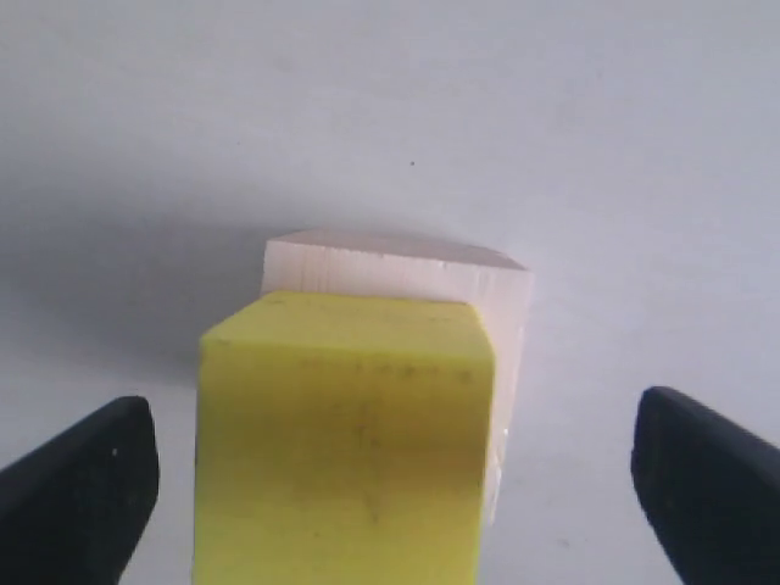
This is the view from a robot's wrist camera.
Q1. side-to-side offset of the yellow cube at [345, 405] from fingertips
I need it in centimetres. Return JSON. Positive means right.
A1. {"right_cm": -1.0}

